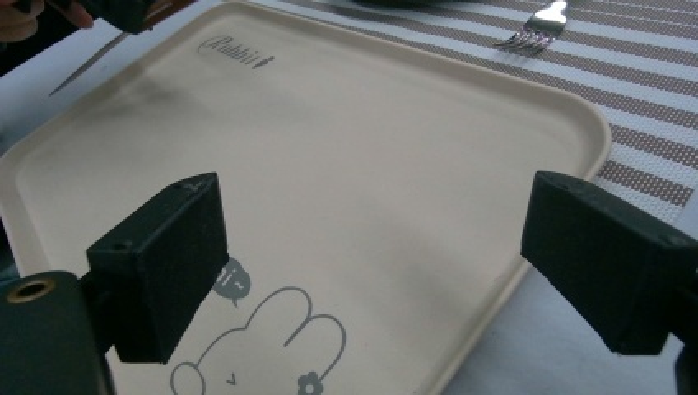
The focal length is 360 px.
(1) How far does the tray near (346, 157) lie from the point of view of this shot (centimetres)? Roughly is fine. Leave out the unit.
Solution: 21
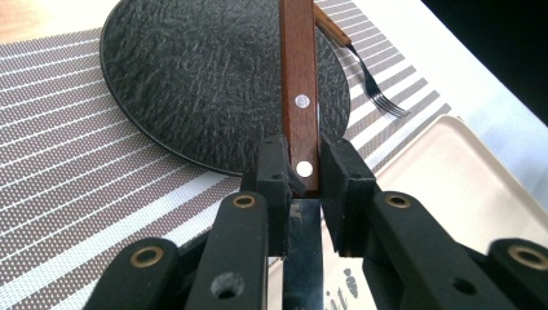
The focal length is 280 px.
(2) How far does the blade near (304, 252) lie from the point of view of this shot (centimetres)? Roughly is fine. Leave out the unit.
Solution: 9
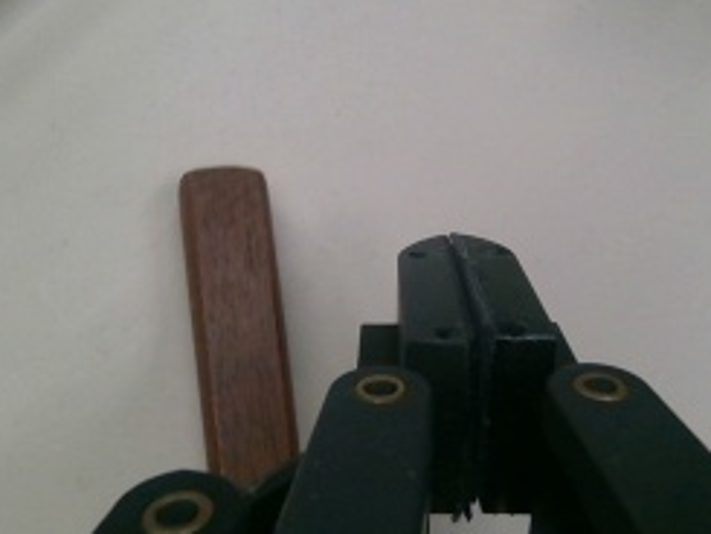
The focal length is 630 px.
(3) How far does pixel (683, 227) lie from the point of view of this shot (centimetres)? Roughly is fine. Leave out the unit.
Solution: 15
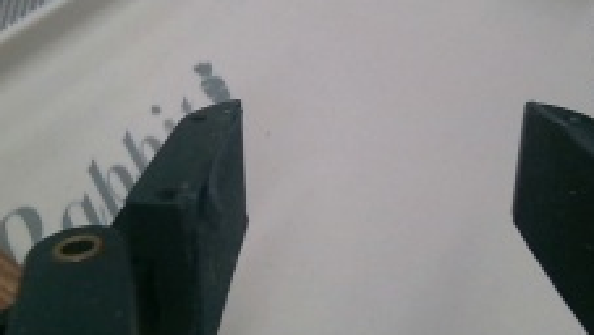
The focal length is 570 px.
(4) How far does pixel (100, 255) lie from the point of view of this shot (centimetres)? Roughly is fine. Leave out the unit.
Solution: 7
